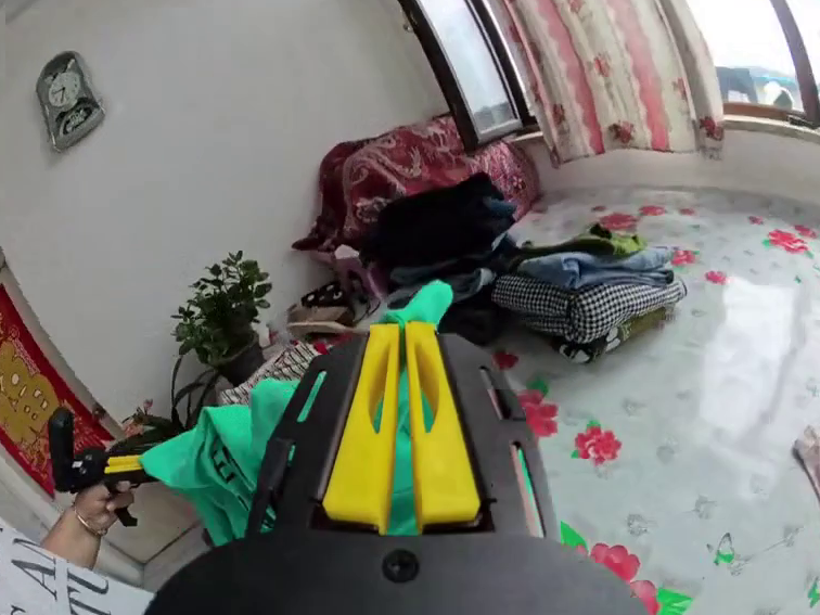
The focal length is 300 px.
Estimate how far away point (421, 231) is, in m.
0.742
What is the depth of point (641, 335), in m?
0.560
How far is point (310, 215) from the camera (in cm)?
142.7
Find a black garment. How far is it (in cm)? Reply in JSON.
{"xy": [458, 220], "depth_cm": 68.7}
